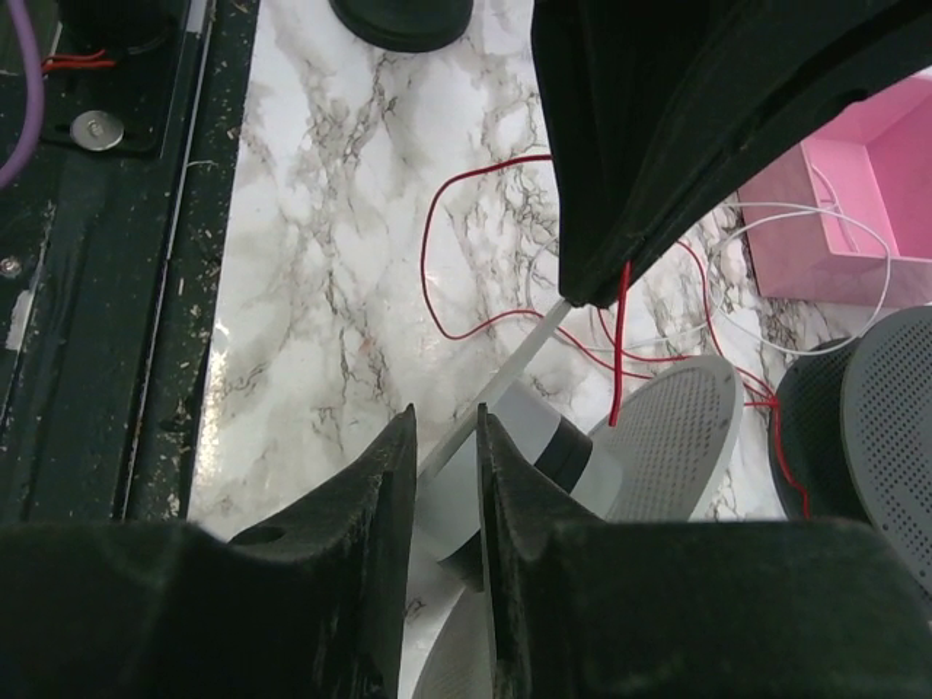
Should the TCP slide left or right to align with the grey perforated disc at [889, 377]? right
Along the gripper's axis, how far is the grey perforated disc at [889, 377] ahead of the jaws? 0.131 metres
